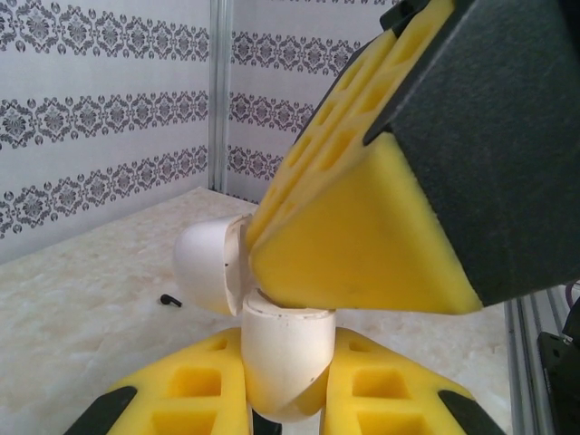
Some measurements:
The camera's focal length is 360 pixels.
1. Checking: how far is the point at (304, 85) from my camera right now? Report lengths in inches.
31.0 in.
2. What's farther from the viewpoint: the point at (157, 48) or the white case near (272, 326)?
The point at (157, 48).
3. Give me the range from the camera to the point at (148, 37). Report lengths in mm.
684 mm.
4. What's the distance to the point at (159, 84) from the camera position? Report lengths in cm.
73.9 cm.
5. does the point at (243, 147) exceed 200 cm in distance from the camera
No.
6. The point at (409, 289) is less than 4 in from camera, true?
Yes.
